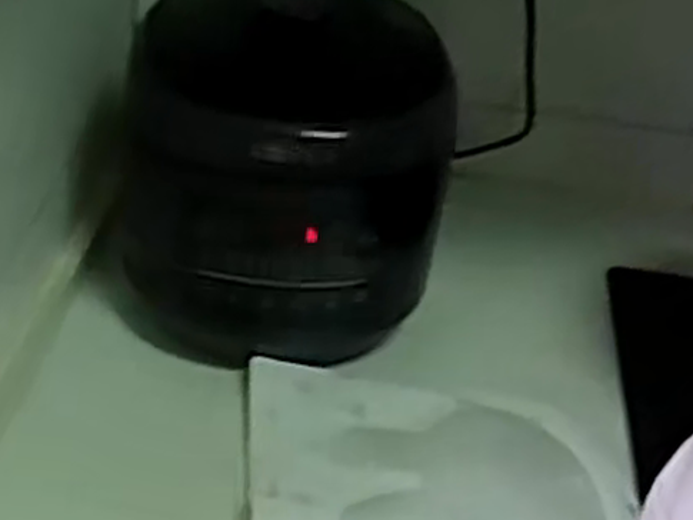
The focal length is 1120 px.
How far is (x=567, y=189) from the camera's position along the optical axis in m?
1.150

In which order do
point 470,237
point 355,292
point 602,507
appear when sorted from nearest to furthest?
point 602,507, point 355,292, point 470,237

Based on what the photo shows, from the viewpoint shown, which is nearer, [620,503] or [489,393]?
[620,503]

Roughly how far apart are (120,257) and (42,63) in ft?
0.718

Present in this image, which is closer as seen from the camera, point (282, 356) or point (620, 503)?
point (620, 503)

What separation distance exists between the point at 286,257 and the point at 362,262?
66 mm

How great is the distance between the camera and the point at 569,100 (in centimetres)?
111.5

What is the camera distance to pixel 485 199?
1.136 metres

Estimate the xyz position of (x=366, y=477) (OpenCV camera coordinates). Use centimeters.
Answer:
(1.4, 15.5, 79.6)

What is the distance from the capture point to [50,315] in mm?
953

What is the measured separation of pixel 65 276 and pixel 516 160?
1.516 ft

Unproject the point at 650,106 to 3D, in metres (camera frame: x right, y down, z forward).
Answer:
(0.292, -0.147, 1.128)

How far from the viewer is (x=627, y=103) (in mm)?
1123

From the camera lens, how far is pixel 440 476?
2.619ft

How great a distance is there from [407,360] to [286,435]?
0.745ft

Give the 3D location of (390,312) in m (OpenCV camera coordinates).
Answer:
(0.035, 0.043, 0.922)

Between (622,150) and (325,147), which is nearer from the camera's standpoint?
(325,147)

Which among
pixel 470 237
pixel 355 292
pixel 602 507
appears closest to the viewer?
pixel 602 507

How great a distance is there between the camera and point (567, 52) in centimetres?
106.9

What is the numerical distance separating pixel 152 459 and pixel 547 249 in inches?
19.44

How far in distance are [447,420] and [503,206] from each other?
1.079ft

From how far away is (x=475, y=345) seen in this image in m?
1.050

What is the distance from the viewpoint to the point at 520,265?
111.4 cm
